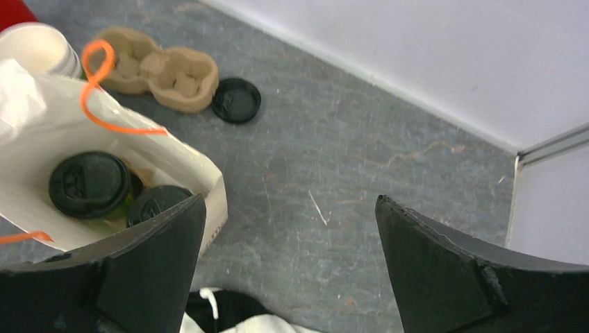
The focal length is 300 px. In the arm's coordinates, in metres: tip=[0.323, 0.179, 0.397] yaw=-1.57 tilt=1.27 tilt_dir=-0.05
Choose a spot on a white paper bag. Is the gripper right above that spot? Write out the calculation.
White paper bag: pixel (48, 132)
Where the gripper would land: (255, 260)
Gap right in the image ≈ -0.240 m
Gap up in the image ≈ 0.116 m
Image right, in the arm's axes = (cos(yaw), sin(yaw)) = (cos(-1.57), sin(-1.57)) = (0.001, -1.000)
Image up, in the arm's axes = (-sin(yaw), cos(yaw)) = (1.000, 0.001)
Move = gap right × image right + gap up × image up = -0.240 × (0.001, -1.000) + 0.116 × (1.000, 0.001) = (0.116, 0.240) m
New position = tip + move = (0.323, 0.179) + (0.116, 0.240) = (0.439, 0.419) m
Distance to move = √(0.116² + 0.240²) = 0.267 m
Lined up (within 0.02 m)? 0.267 ≥ 0.02, so no
